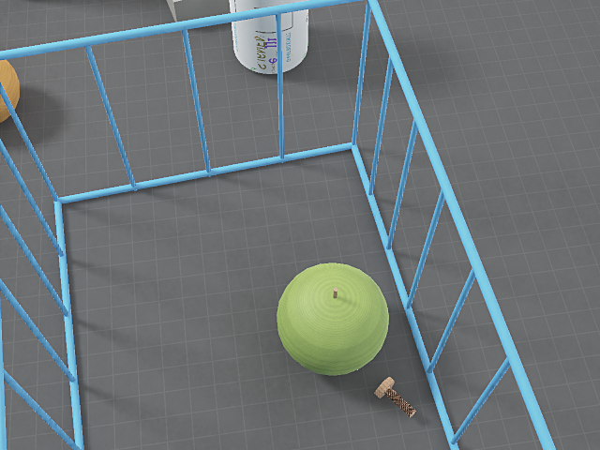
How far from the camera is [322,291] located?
45.4 cm

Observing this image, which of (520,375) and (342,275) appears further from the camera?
(342,275)

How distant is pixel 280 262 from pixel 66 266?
14.8cm

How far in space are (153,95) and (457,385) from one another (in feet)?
1.06

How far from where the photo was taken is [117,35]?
43.3cm

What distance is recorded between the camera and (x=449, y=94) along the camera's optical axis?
61.2 cm

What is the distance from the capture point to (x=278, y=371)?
0.49 metres

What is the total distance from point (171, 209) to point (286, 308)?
14.2 centimetres

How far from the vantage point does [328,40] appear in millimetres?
640

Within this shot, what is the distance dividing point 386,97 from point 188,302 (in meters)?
0.19

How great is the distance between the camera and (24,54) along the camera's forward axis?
42.7 cm

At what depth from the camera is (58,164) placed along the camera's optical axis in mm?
576

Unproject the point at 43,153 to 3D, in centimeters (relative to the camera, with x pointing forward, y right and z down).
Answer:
(58.1, -19.4, -5.4)

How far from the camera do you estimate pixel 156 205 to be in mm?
558

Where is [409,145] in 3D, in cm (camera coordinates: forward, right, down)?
(43.0, 6.1, -4.4)

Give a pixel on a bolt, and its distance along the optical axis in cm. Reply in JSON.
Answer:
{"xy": [394, 396], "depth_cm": 47.8}

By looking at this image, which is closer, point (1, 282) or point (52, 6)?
point (1, 282)
